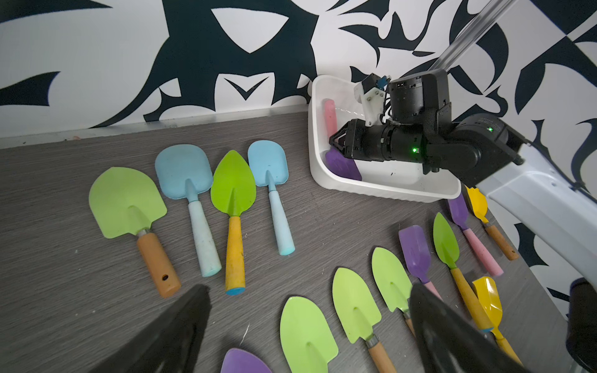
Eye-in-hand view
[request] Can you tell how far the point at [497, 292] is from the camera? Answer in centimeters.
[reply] 43.4 centimeters
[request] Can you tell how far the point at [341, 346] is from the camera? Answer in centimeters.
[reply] 31.5 centimeters
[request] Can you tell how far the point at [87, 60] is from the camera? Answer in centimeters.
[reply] 26.7 centimeters
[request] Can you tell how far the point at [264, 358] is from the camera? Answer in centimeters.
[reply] 27.7 centimeters
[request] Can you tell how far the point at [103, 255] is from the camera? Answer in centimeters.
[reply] 26.4 centimeters
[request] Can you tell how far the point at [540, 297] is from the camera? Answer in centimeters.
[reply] 50.5 centimeters
